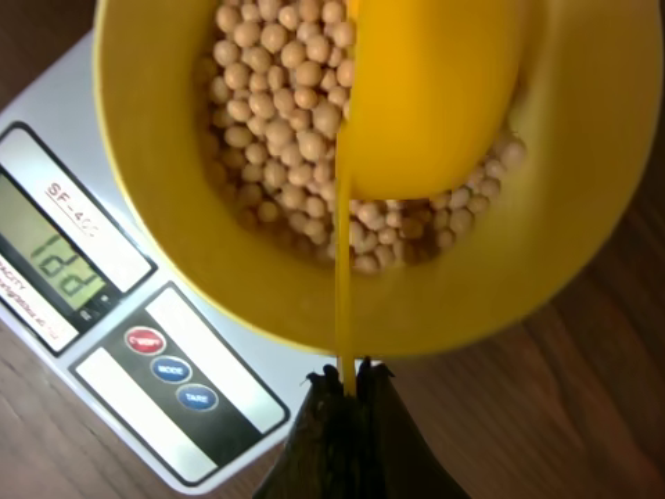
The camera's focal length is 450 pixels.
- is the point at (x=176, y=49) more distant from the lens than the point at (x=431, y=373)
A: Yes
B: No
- B
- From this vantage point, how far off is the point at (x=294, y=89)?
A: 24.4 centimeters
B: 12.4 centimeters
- B
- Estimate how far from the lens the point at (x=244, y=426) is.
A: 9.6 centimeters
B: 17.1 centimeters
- B
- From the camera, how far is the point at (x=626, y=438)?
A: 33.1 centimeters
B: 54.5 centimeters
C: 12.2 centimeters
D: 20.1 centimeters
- D
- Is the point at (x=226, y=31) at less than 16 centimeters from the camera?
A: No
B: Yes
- B
